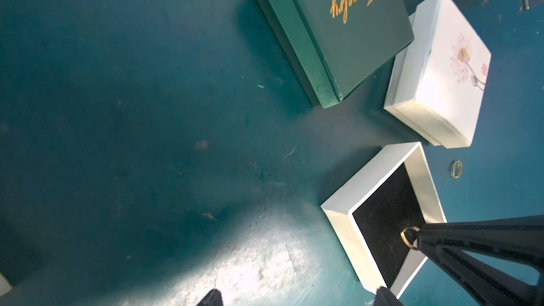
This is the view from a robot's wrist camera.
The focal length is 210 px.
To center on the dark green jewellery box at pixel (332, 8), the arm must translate right.
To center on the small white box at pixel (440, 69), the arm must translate right.
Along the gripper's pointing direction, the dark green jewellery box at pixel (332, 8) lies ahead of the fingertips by 8.2 centimetres.
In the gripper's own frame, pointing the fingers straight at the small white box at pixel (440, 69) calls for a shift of 11.1 centimetres right and 7.6 centimetres up.
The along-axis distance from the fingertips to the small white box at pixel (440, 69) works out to 11.7 centimetres.
